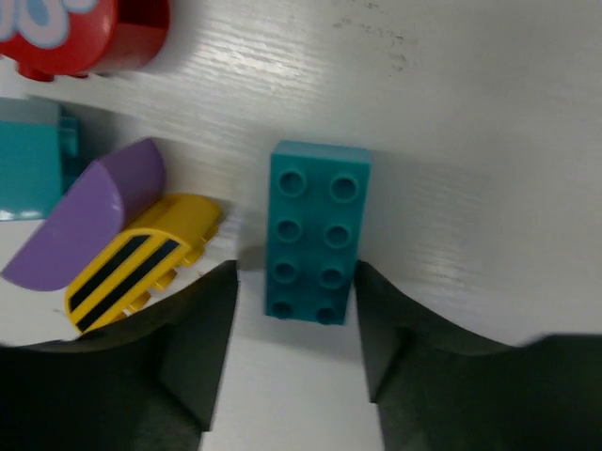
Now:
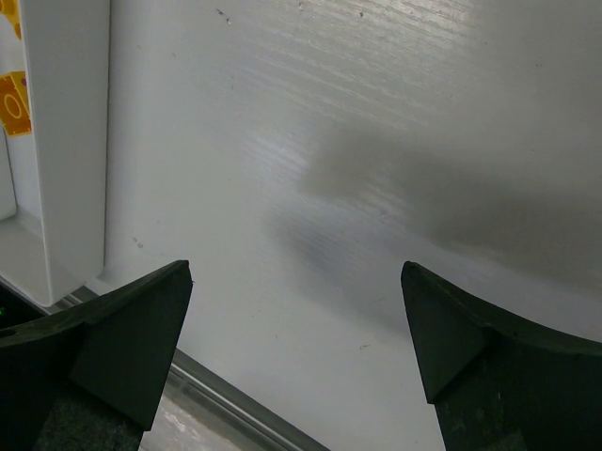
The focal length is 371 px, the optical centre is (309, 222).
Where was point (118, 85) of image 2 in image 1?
out of view
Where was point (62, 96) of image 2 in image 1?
out of view
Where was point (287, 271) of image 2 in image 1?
out of view
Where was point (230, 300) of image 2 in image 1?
out of view
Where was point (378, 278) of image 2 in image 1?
out of view
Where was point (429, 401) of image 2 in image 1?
on the gripper
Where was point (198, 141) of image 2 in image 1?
hidden
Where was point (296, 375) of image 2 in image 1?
out of view
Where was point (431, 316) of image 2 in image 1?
on the gripper
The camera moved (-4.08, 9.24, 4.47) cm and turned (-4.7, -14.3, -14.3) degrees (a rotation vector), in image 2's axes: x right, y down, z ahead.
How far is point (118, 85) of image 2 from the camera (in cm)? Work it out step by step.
In image 1: out of view, so can't triangulate
Depth ≈ 19.8 cm
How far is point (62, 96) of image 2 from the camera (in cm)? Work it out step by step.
In image 1: out of view, so can't triangulate
Depth ≈ 17.7 cm
